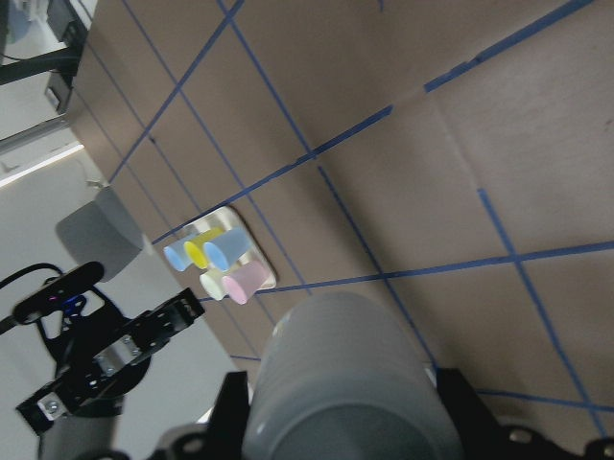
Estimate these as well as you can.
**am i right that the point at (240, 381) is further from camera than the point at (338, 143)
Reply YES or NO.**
NO

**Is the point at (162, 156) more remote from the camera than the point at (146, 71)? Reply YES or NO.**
YES

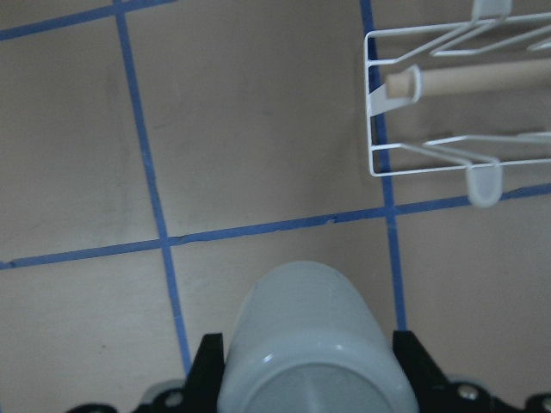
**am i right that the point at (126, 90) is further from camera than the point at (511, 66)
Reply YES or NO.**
YES

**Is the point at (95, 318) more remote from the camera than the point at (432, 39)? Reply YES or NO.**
YES

